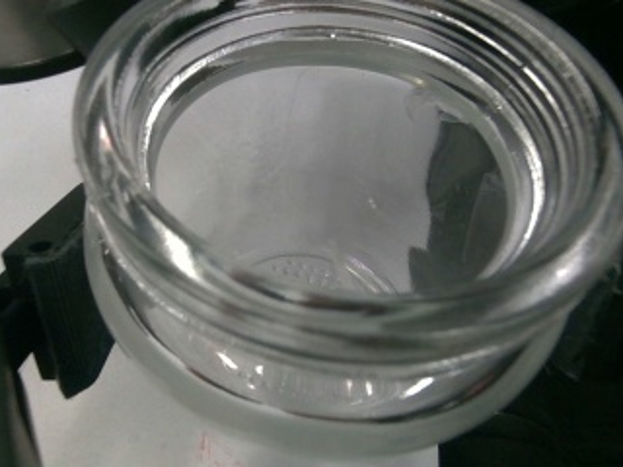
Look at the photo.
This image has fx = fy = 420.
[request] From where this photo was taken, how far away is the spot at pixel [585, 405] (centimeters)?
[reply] 22.2
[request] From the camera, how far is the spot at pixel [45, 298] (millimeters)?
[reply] 68
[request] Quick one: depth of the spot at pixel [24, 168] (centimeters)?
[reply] 25.9
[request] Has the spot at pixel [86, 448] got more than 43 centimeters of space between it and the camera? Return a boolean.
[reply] false
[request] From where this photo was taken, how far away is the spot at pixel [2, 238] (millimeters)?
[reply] 229
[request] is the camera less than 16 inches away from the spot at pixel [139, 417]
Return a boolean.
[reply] true
